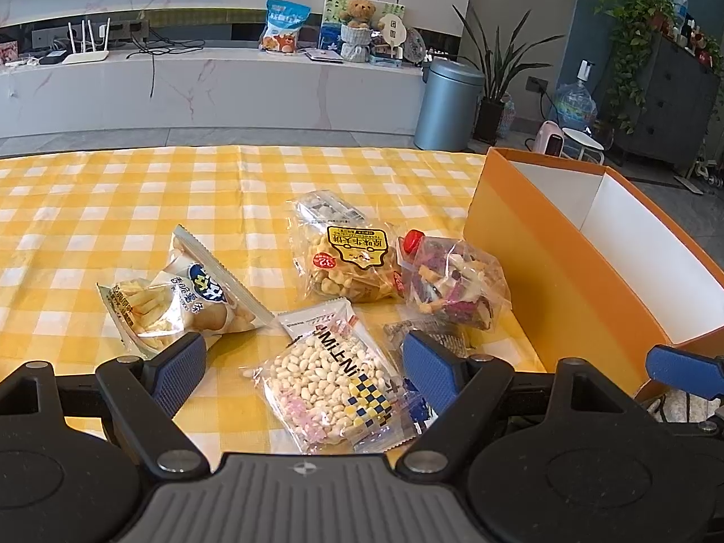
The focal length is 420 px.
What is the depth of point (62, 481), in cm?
4.9
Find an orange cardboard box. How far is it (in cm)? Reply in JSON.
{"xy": [606, 280], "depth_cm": 25.1}
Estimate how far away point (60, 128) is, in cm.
150.4
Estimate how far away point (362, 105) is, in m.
1.735
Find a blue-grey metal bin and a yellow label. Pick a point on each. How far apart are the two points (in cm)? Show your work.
Blue-grey metal bin: at (453, 89), depth ≈ 156.5 cm
Yellow label: at (362, 247), depth ≈ 37.7 cm
Offset across the image ≈ 82.9 cm
Depth offset = 156.5 − 37.7 = 118.8 cm
Distance = √(offset across the image² + depth offset²) = √(82.9² + 118.8²) = 144.9 cm
